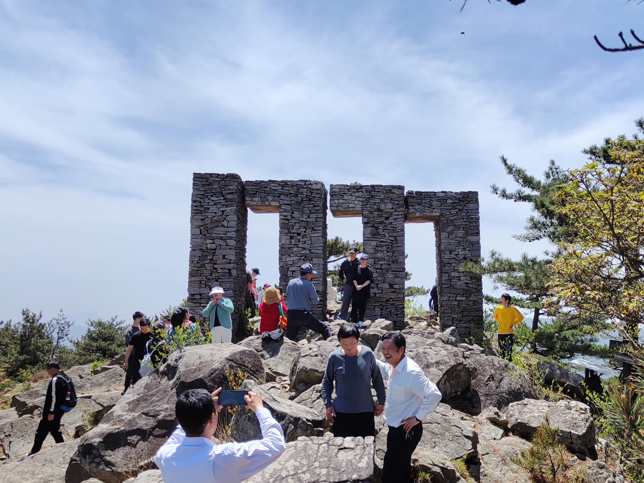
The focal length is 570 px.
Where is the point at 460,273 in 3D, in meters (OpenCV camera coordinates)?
(3.44, 0.80, 13.78)

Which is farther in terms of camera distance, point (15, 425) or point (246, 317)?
point (246, 317)

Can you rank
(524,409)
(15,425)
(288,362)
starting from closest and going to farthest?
(524,409) → (288,362) → (15,425)

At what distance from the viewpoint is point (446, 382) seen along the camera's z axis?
825 cm

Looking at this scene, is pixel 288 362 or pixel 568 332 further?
pixel 568 332

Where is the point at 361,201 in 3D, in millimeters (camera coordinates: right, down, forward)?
(989, -952, 13812)

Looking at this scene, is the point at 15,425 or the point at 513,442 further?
the point at 15,425

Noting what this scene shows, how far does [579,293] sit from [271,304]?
5.40m

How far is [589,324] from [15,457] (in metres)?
9.68

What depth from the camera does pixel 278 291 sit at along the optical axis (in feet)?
34.4

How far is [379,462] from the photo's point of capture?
5336 millimetres

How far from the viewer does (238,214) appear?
13.8m

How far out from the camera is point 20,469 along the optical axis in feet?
27.3

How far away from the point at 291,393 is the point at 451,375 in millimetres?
2408

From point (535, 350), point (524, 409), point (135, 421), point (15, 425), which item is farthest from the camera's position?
point (535, 350)

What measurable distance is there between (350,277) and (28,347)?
1529 cm

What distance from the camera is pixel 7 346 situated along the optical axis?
2113cm

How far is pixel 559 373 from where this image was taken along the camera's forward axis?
33.4ft

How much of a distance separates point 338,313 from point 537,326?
5522mm

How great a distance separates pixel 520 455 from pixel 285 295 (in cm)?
738

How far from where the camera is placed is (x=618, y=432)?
9.91 ft

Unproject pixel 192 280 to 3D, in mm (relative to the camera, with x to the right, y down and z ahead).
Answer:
(-2966, 940, 13581)

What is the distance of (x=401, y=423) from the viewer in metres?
4.51
